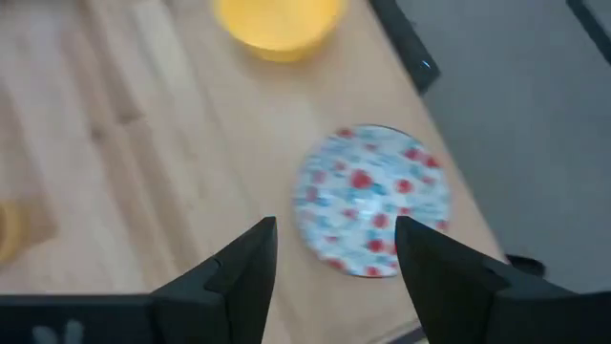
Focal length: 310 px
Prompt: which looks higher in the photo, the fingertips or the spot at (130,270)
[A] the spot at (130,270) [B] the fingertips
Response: B

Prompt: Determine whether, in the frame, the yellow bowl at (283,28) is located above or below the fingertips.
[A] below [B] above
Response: B

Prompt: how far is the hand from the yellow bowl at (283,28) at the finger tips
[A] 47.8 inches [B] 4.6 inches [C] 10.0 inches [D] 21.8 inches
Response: C

